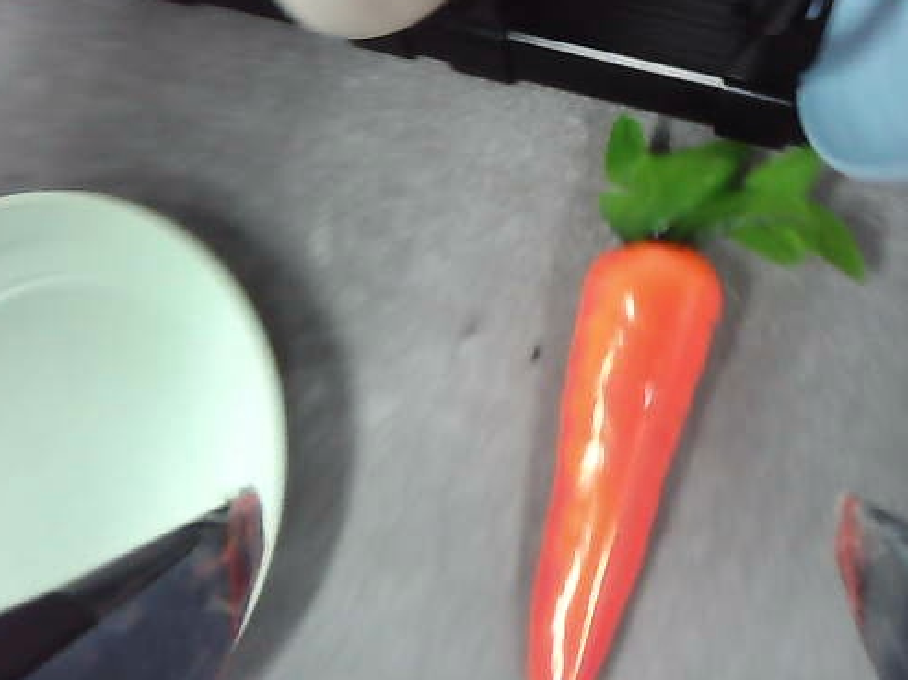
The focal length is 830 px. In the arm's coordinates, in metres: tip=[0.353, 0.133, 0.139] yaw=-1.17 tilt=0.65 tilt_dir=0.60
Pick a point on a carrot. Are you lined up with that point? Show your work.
Carrot: pixel (614, 454)
Where the gripper would land if lowered vertically: (604, 546)
Error right in the image ≈ 0.004 m
Error up in the image ≈ 0.024 m
Image right, in the arm's axes = (cos(yaw), sin(yaw)) = (cos(-1.17), sin(-1.17)) = (0.390, -0.921)
Image up, in the arm's axes = (-sin(yaw), cos(yaw)) = (0.921, 0.390)
Move = error right × image right + error up × image up = 0.004 × (0.390, -0.921) + 0.024 × (0.921, 0.390) = (0.024, 0.006) m
Goal = tip + move = (0.353, 0.133) + (0.024, 0.006) = (0.377, 0.139) m
Distance to move = √(0.024² + 0.006²) = 0.025 m
Lined up (within 0.02 m)? 0.025 ≥ 0.02, so no
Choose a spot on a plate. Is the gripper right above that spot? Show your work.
Plate: pixel (80, 397)
Where the gripper would land if lowered vertically: (604, 546)
Error right in the image ≈ -0.186 m
Error up in the image ≈ 0.052 m
Image right, in the arm's axes = (cos(yaw), sin(yaw)) = (cos(-1.17), sin(-1.17)) = (0.390, -0.921)
Image up, in the arm's axes = (-sin(yaw), cos(yaw)) = (0.921, 0.390)
Move = error right × image right + error up × image up = -0.186 × (0.390, -0.921) + 0.052 × (0.921, 0.390) = (-0.025, 0.192) m
Goal = tip + move = (0.353, 0.133) + (-0.025, 0.192) = (0.328, 0.325) m
Distance to move = √((-0.025)² + 0.192²) = 0.194 m
Lined up (within 0.02 m)? 0.194 ≥ 0.02, so no
